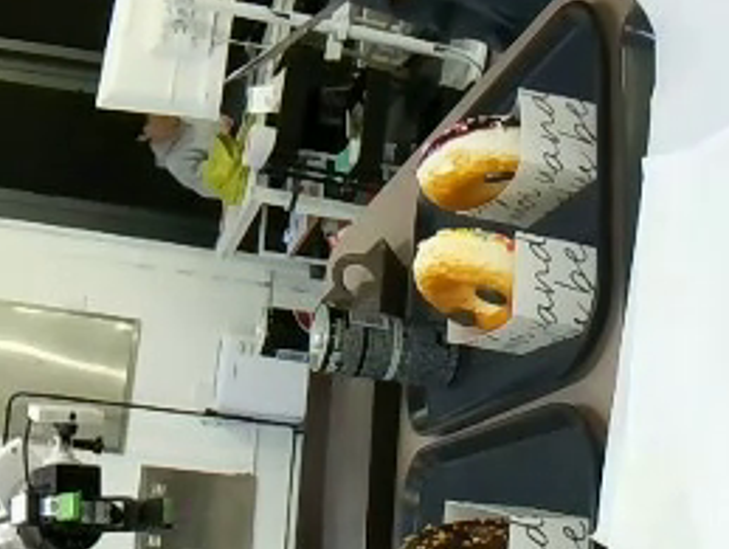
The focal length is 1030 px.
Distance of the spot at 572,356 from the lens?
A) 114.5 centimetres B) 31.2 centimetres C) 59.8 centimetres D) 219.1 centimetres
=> C) 59.8 centimetres
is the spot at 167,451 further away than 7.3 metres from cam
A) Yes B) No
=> B) No
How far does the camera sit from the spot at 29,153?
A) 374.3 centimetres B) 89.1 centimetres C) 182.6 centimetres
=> A) 374.3 centimetres
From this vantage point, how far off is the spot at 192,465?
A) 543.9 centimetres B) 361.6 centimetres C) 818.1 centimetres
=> B) 361.6 centimetres
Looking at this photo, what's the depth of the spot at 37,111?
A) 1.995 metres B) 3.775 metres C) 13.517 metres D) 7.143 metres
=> B) 3.775 metres
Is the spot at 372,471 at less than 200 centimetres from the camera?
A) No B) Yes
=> B) Yes
